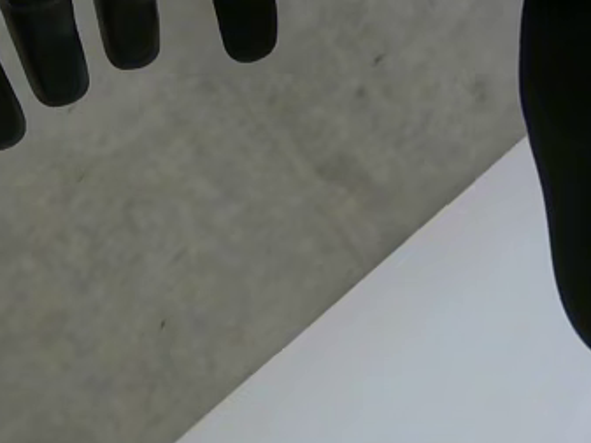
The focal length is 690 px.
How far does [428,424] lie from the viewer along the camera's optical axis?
1.325 feet

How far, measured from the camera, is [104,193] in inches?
25.84

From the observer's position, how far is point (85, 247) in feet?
2.138

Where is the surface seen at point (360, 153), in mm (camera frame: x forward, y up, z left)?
(730, 70, -66)

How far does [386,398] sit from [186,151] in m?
0.332

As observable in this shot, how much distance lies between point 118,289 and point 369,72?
0.339 metres

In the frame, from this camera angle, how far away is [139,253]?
666 millimetres

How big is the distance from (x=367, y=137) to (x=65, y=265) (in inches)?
13.07

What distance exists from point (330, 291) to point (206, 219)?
0.151 m

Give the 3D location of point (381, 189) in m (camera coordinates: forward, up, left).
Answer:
(0.737, 0.032, -0.089)

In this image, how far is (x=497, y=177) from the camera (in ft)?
2.375

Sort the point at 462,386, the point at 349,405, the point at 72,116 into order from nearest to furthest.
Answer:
the point at 462,386, the point at 349,405, the point at 72,116

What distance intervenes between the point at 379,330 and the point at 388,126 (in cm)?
25.0

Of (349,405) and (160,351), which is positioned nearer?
(349,405)

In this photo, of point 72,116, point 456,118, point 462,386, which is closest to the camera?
point 462,386

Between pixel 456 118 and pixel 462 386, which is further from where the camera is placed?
pixel 456 118

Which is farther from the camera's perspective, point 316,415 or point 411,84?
point 411,84

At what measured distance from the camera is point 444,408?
408mm

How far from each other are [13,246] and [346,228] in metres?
0.332

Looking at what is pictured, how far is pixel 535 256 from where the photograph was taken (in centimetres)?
50.5

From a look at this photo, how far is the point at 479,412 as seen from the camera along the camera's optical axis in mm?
383

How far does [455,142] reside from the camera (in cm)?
76.1

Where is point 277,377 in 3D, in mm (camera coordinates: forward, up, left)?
(639, -147, 17)
